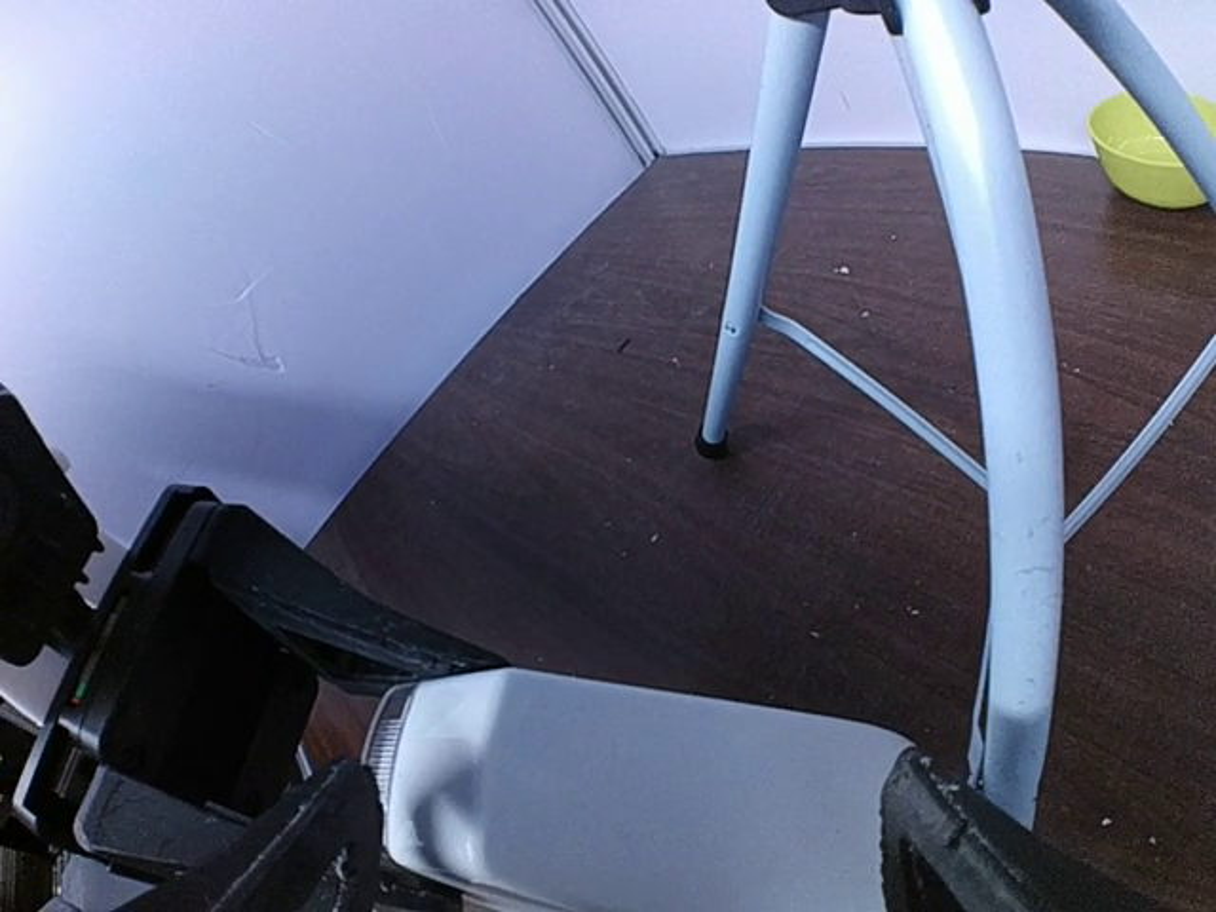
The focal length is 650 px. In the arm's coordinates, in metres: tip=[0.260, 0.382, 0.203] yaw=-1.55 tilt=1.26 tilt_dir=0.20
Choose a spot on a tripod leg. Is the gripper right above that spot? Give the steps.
Tripod leg: at (947, 57)
Going straight down, the gripper lands at: (660, 810)
Gap right in the picture: about 0.087 m
Gap up in the picture: about 0.061 m
Picture right, in the arm's axes = (cos(yaw), sin(yaw)) = (cos(-1.55), sin(-1.55)) = (0.021, -1.000)
Picture up, in the arm's axes = (-sin(yaw), cos(yaw)) = (1.000, 0.021)
Move = gap right * picture right + gap up * picture up = 0.087 * (0.021, -1.000) + 0.061 * (1.000, 0.021) = (0.063, -0.086) m
New position = tip + move = (0.260, 0.382) + (0.063, -0.086) = (0.323, 0.296) m
Distance to move = sqrt(0.063^2 + (-0.086)^2) = 0.107 m
Lined up (within 0.02 m)? 0.107 >= 0.02, so no
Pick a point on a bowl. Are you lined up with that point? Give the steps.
Bowl: at (1142, 166)
Going straight down, the gripper lands at: (660, 810)
Gap right in the picture: about 0.296 m
Gap up in the picture: about 0.291 m
Picture right, in the arm's axes = (cos(yaw), sin(yaw)) = (cos(-1.55), sin(-1.55)) = (0.021, -1.000)
Picture up, in the arm's axes = (-sin(yaw), cos(yaw)) = (1.000, 0.021)
Move = gap right * picture right + gap up * picture up = 0.296 * (0.021, -1.000) + 0.291 * (1.000, 0.021) = (0.297, -0.290) m
New position = tip + move = (0.260, 0.382) + (0.297, -0.290) = (0.557, 0.092) m
Distance to move = sqrt(0.297^2 + (-0.290)^2) = 0.415 m
Lined up (within 0.02 m)? 0.415 >= 0.02, so no
